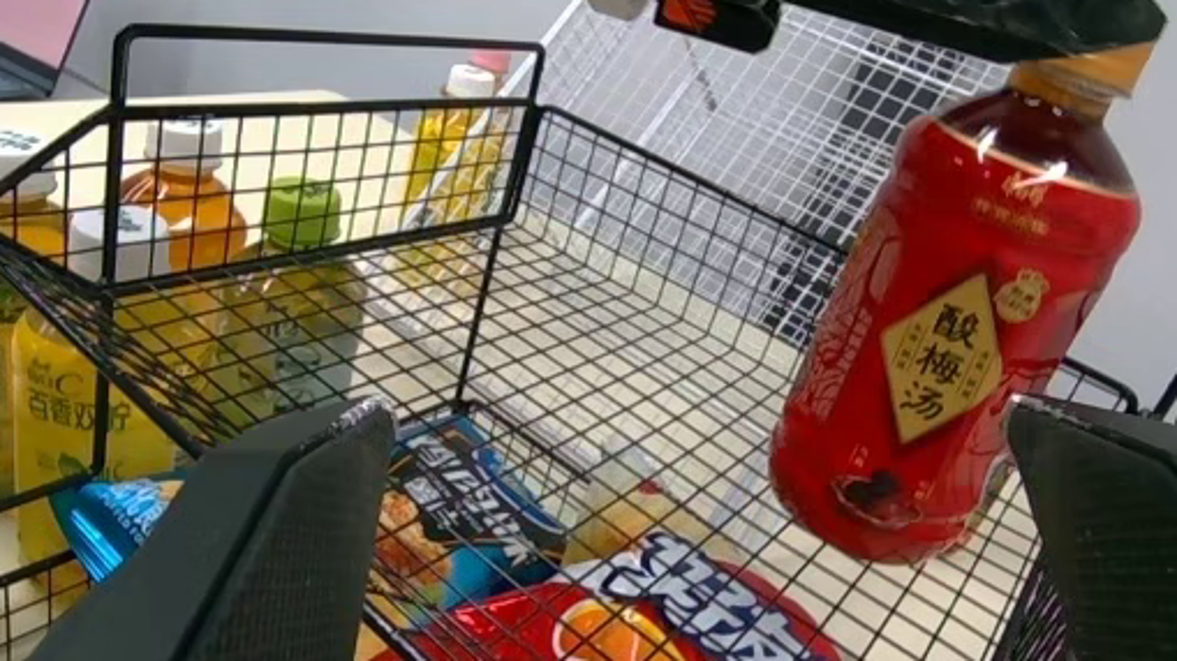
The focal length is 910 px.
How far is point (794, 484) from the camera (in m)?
0.27
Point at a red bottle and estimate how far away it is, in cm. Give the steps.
Pixel: (1004, 220)
Endpoints: (862, 231), (1073, 336)
Span in the image = sqrt((1073 - 862)^2 + (336 - 231)^2) = 236 px
Actual span: about 5.3 cm
Depth = focal length * actual span / span in the image = 910 * 5.3 / 236 = 20.4 cm
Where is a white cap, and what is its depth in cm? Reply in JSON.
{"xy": [139, 227], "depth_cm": 29.7}
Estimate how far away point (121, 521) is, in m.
0.28
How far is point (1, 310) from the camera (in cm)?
31.2
